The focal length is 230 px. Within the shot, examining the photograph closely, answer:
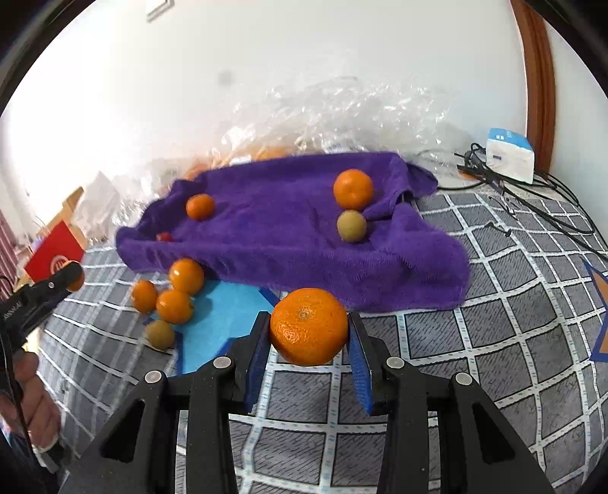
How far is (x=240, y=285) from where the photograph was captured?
7.87 inches

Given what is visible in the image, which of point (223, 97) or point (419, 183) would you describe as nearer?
point (419, 183)

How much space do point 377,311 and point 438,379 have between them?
86 mm

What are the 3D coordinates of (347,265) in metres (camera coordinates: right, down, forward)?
(0.025, 0.005, 0.148)

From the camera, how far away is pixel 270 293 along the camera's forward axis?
7.34 inches

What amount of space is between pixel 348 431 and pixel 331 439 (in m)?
0.010

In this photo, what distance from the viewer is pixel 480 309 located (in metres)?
0.131

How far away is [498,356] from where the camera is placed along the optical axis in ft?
0.335

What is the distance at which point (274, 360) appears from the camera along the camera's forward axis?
14.3cm

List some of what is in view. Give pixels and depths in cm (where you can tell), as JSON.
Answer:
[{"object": "white-blue box", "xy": [511, 154]}, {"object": "small red fruit", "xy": [164, 237]}, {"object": "purple towel", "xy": [289, 236], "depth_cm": 23.1}, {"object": "blue mat", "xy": [220, 315], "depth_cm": 18.0}, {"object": "grey checked cloth", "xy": [475, 323], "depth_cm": 12.5}, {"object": "red box", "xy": [53, 257]}]

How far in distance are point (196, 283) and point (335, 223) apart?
0.145 metres

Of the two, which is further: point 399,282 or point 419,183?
point 419,183

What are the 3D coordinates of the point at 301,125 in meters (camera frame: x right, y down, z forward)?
(-0.012, -0.242, 0.378)

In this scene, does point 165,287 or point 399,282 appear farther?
point 165,287

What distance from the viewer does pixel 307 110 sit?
0.369 m

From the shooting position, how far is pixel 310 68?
341mm

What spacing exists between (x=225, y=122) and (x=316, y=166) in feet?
0.762

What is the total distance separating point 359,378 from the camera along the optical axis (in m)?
0.081
